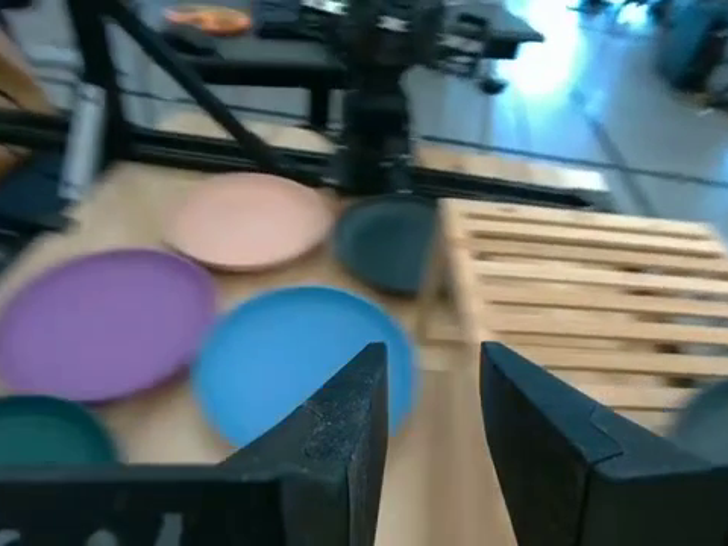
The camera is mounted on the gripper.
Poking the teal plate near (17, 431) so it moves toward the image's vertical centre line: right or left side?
Left
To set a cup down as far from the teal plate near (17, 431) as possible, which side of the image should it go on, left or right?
Right
